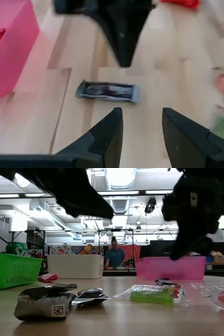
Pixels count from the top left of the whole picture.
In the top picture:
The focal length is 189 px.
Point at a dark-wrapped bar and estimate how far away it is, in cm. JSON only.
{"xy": [107, 91], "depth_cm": 26.6}
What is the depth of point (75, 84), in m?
0.284
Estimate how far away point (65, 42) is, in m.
0.345
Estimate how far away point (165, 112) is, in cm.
10.0
